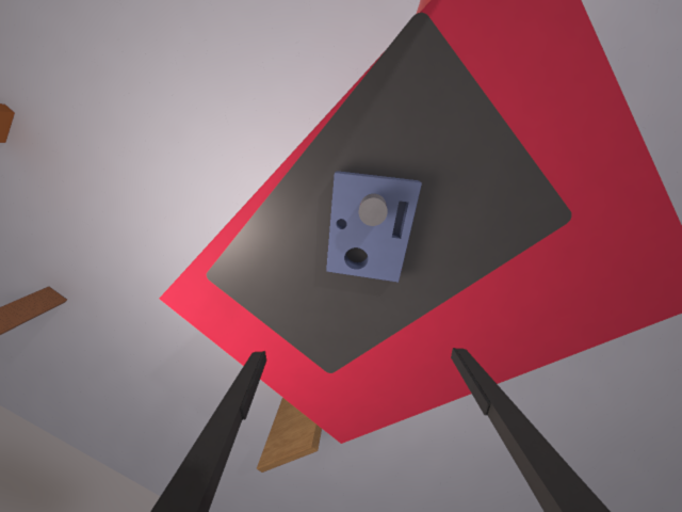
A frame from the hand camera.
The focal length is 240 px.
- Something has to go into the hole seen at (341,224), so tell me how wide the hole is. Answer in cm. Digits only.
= 2
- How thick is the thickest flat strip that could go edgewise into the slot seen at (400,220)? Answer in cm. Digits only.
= 2
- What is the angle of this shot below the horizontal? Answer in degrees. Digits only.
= 64
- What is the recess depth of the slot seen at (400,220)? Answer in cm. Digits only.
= 3
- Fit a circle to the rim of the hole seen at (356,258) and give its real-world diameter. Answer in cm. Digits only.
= 5
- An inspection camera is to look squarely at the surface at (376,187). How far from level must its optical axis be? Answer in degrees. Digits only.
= 90
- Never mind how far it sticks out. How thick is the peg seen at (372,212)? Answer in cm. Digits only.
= 5
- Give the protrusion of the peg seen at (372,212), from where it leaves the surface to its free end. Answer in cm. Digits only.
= 4
